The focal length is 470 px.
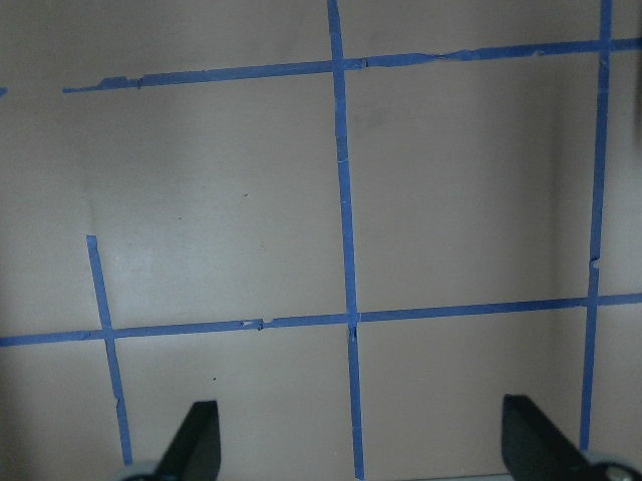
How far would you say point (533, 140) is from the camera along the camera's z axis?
1.409 feet

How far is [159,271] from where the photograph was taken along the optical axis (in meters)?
0.46

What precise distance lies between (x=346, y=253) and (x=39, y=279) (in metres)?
0.30

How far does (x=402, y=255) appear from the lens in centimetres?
45.3

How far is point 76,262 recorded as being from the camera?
0.45 meters

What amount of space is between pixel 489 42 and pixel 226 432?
460mm

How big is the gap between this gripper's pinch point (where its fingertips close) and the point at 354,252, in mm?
296

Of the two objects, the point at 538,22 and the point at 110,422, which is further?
the point at 110,422

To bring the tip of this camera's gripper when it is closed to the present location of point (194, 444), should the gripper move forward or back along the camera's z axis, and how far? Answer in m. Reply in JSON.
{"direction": "back", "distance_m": 0.041}

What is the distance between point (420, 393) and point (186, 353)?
244 millimetres

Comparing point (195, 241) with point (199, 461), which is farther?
point (195, 241)

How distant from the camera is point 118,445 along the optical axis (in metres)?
0.50

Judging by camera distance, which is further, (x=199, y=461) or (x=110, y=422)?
(x=110, y=422)

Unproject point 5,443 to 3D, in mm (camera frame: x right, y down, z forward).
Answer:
(-341, 218, 497)

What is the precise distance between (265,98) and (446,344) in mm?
297

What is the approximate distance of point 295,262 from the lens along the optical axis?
0.45m

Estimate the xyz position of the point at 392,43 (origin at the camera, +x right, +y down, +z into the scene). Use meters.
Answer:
(0.061, -0.174, 0.412)

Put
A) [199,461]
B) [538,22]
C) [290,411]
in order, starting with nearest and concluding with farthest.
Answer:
[199,461], [538,22], [290,411]

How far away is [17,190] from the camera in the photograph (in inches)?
17.29

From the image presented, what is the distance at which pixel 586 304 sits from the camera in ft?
1.52

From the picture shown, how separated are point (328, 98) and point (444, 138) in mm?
113

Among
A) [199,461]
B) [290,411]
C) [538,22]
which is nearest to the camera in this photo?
[199,461]

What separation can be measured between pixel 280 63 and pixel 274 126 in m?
0.06

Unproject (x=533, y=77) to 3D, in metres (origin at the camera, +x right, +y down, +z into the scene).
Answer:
(0.188, -0.146, 0.417)

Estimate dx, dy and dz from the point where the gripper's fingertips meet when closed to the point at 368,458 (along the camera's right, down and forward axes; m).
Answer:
(0.037, 0.176, 0.339)

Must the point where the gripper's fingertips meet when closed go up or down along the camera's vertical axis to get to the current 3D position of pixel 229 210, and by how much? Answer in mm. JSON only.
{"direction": "up", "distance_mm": 86}

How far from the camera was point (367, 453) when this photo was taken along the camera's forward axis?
498mm
